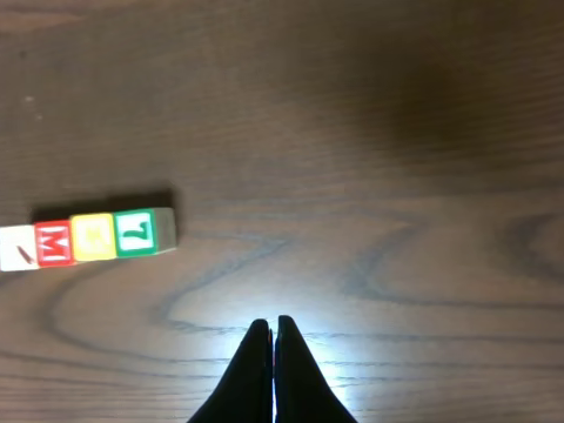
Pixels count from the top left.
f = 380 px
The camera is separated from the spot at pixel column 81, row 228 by 9.7 in.
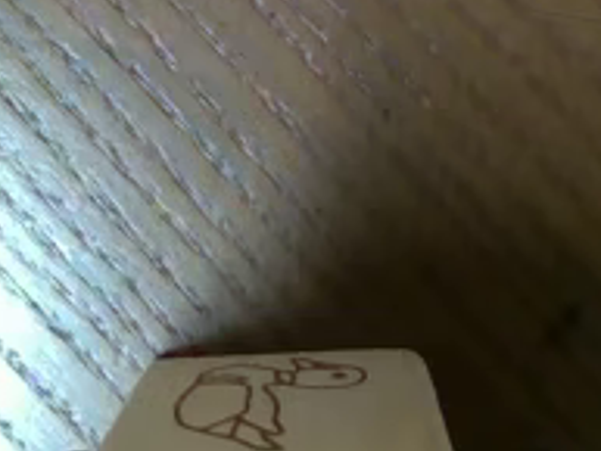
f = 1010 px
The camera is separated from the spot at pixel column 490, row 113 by 4.1 in.
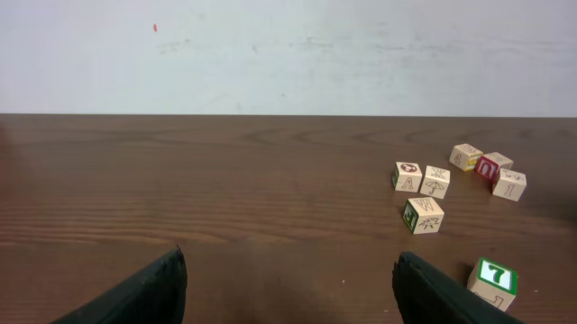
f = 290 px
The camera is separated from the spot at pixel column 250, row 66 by 21.7 in.
